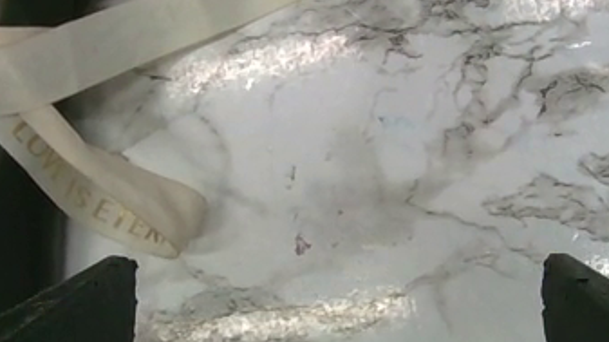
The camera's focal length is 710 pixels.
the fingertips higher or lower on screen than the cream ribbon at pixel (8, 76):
Lower.
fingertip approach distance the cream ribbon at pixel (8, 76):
12 cm.
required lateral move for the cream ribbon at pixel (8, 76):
Left.
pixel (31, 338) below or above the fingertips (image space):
Below.
